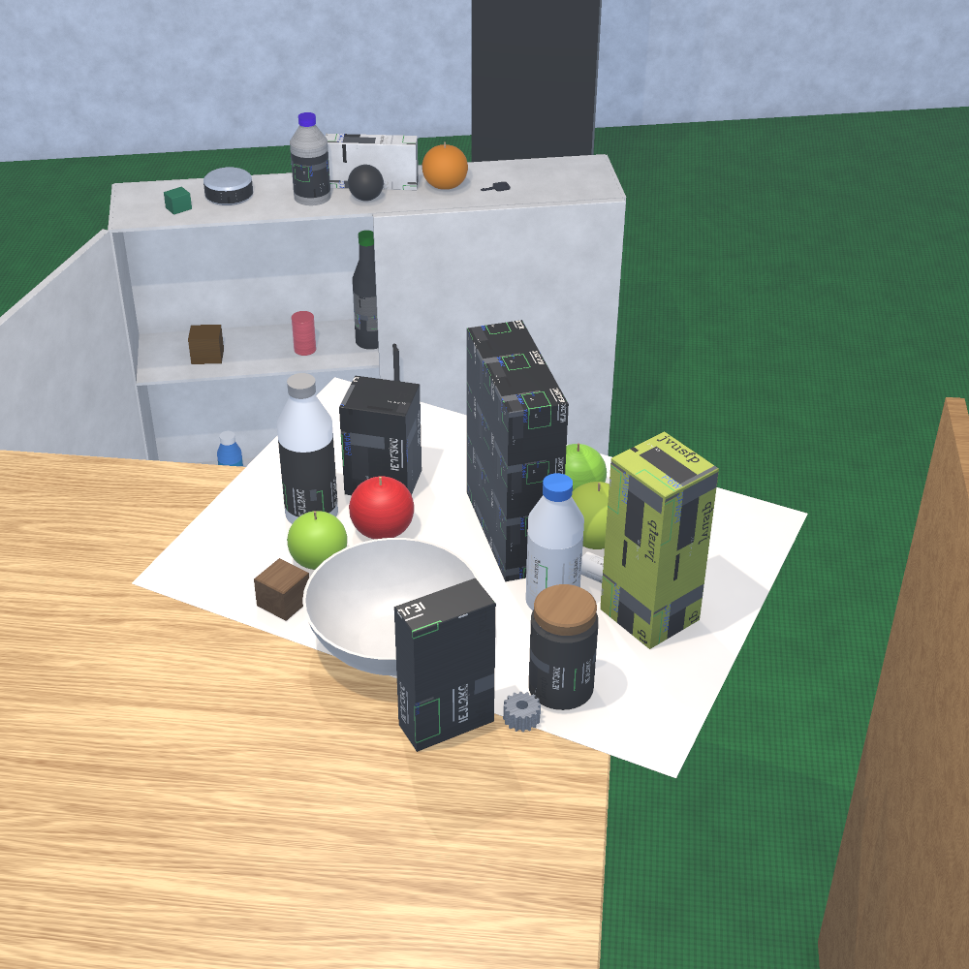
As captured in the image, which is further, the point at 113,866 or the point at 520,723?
the point at 520,723

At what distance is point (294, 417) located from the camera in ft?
5.427

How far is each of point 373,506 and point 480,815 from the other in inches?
15.71

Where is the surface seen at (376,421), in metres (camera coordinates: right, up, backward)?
(-0.119, 0.069, -1.708)

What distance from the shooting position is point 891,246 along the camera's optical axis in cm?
391.0

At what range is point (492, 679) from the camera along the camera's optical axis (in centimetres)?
147.1

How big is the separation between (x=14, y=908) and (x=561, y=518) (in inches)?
24.63

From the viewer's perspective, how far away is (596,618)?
1.480 m

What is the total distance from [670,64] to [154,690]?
3.244 meters

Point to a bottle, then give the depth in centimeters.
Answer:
[553, 539], 155.9 centimeters

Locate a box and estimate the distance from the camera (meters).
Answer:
(381, 432), 1.715 meters

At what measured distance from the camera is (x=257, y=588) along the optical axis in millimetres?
1616

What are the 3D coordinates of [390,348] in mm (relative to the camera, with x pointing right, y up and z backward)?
(-175, 252, -2860)

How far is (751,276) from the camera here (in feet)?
12.434

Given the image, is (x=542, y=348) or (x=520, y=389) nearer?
(x=520, y=389)

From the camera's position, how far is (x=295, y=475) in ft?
5.548

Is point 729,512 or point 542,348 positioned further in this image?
point 542,348

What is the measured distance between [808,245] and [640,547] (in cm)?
256.1

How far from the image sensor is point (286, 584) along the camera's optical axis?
1.602 m
